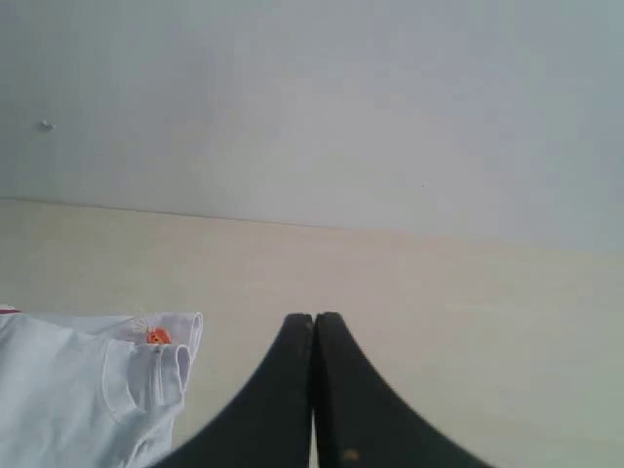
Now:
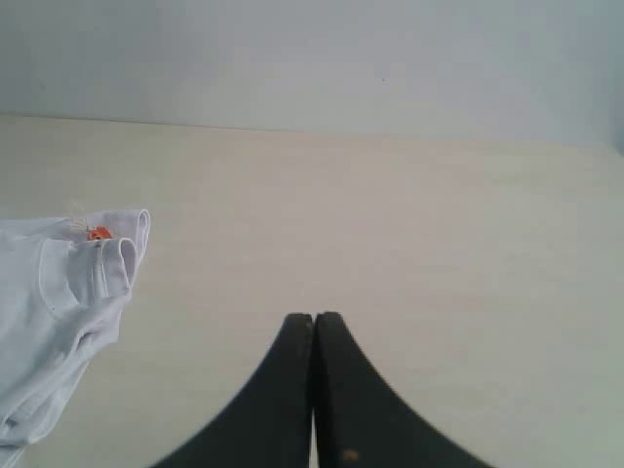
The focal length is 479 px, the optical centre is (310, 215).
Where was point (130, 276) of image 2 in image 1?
[183, 381]
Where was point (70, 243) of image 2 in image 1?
[132, 344]
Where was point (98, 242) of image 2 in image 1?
[158, 347]
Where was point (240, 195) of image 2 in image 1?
[285, 295]
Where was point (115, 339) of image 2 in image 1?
[168, 447]
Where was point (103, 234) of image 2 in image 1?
[161, 336]
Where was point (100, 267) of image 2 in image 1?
[158, 373]
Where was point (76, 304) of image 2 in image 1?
[135, 408]
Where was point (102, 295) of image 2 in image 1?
[159, 403]
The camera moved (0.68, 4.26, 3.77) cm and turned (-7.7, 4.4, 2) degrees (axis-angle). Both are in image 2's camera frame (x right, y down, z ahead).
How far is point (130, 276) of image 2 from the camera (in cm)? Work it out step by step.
Match in image 1: (183, 381)
Lens distortion: small
Corrected for the turn = (183, 381) rotated by (7.7, -4.4, -2) degrees = (153, 319)
Disparity in y = 319 - 276 = 43 px
Pixels from centre = 319 - 215 = 104 px
Depth = (focal length * move down - pixels from centre * move ahead) / disparity = (479 * 4.26 - 104 * 3.77) / 43 = (2040.54 - 392.08) / 43 = 1648.46 / 43 = 38.3 cm
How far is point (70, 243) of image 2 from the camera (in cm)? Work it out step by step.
Match in image 1: (132, 344)
Lens distortion: small
Corrected for the turn = (132, 344) rotated by (7.7, -4.4, -2) degrees = (98, 287)
Disparity in y = 287 - 243 = 44 px
Pixels from centre = 287 - 215 = 72 px
Depth = (focal length * move down - pixels from centre * move ahead) / disparity = (479 * 4.26 - 72 * 3.77) / 44 = (2040.54 - 271.44) / 44 = 1769.1 / 44 = 40.2 cm
